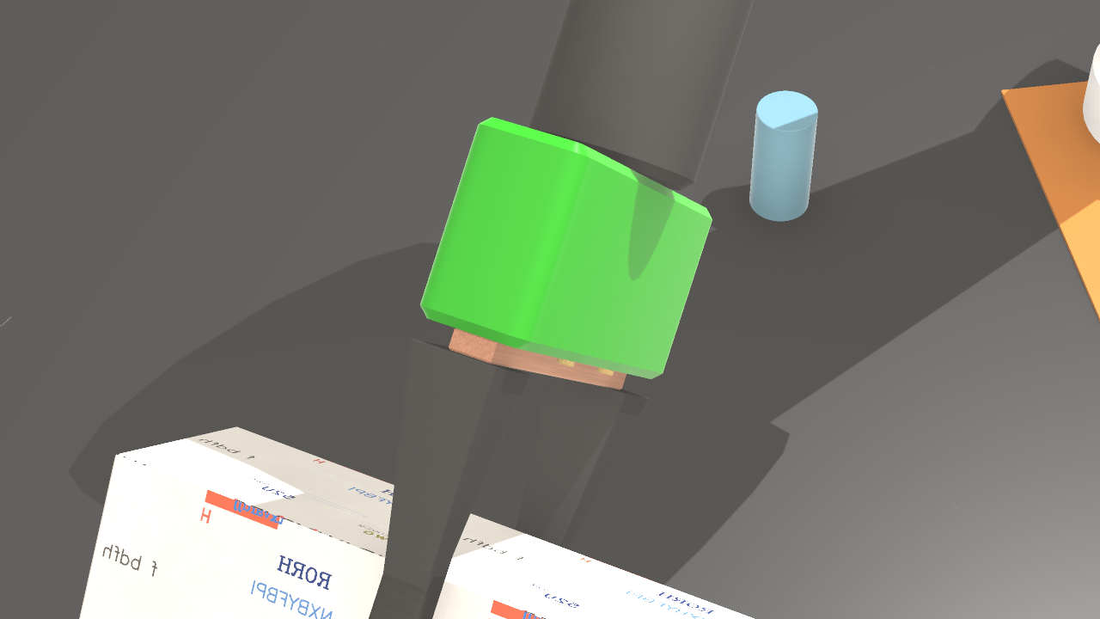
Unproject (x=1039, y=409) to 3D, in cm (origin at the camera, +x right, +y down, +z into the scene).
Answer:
(19.6, 4.0, 87.5)

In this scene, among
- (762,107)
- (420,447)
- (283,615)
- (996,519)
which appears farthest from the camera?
(762,107)

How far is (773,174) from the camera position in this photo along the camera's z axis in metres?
0.931

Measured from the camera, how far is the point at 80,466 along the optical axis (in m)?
0.860

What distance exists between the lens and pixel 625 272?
604mm

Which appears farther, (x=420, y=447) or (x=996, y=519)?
(x=996, y=519)

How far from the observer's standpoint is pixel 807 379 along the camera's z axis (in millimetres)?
887

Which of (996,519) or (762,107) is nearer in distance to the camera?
(996,519)

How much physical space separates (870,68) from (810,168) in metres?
0.105

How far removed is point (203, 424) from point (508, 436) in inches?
4.82

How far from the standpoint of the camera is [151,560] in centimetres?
61.1

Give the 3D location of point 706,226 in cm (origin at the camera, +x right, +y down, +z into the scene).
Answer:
(4.7, -2.5, 65.8)

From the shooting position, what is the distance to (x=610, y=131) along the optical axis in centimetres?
58.8

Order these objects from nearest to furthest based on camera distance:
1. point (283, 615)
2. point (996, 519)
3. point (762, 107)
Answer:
point (283, 615)
point (996, 519)
point (762, 107)

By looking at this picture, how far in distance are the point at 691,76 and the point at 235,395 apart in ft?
1.149

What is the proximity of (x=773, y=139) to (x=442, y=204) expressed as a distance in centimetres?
15.0

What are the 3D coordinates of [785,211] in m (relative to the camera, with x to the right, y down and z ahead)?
(0.102, -0.042, 0.946)

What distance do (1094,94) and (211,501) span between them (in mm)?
517

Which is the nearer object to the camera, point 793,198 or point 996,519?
point 996,519

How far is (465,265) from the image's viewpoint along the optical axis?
55.7cm

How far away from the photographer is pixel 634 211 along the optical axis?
59.6 centimetres

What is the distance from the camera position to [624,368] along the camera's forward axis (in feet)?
2.071

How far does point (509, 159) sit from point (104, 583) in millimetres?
175
